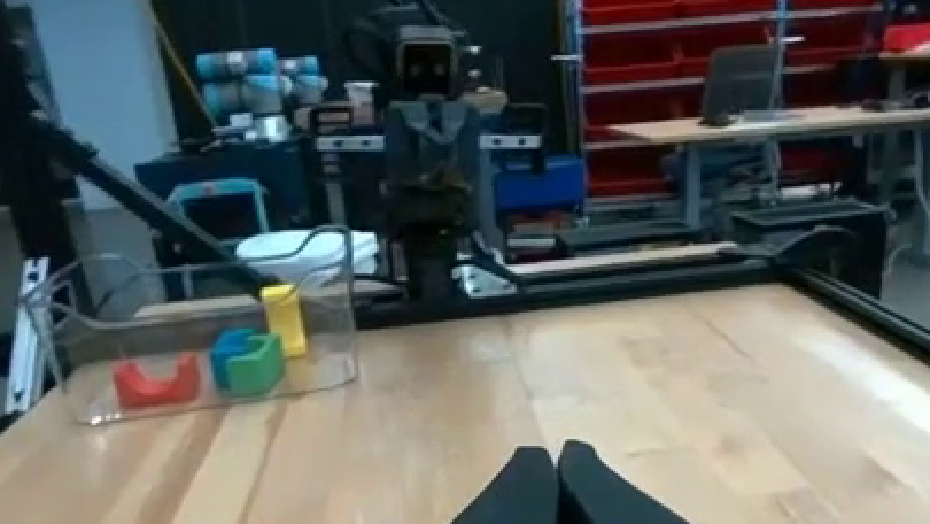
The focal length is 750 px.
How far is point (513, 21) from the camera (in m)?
3.965
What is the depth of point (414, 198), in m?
0.700
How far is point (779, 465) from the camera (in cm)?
44.8
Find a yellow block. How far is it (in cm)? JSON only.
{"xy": [281, 295], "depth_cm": 59.3}
